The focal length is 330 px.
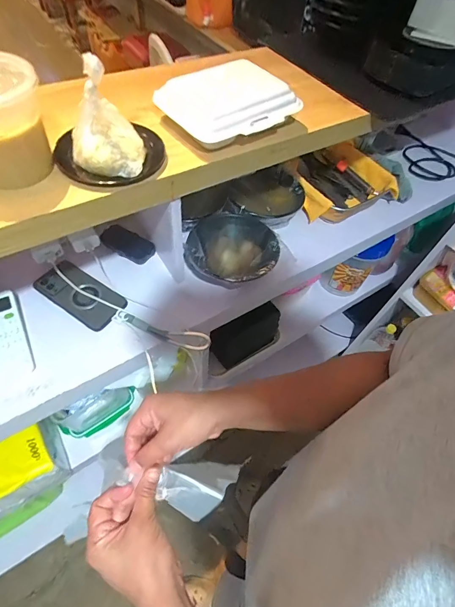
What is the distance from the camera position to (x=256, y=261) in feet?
1.965

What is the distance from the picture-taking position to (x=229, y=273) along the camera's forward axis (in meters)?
0.626

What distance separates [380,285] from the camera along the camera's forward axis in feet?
4.019

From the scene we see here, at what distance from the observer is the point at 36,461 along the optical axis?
0.659m

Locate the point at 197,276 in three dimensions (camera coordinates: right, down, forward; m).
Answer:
(-0.057, -0.051, 0.629)

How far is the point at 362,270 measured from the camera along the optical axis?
3.242ft

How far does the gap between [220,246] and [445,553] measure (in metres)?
0.530

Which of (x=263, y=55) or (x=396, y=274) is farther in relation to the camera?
(x=396, y=274)

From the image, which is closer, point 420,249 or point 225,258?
point 225,258

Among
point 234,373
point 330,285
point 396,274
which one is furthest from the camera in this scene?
point 396,274

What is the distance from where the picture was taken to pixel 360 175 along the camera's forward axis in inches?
31.68

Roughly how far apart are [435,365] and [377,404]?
0.056 metres

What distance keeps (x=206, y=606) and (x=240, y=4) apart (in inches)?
77.19

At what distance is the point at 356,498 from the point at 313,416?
0.438ft

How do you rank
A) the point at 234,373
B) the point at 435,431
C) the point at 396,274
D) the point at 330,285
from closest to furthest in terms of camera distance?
1. the point at 435,431
2. the point at 234,373
3. the point at 330,285
4. the point at 396,274

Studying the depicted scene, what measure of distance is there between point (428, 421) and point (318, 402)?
0.496 ft

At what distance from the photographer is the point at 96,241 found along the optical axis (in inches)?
24.63

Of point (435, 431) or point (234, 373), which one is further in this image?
point (234, 373)

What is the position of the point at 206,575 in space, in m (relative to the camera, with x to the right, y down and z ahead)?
(-0.066, 0.856, 1.039)

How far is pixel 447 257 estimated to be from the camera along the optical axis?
3.282 ft

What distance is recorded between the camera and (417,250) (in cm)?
113.1

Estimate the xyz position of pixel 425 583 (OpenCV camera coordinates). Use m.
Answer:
(0.093, 0.132, 0.156)

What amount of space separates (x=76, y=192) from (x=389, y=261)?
3.365 feet
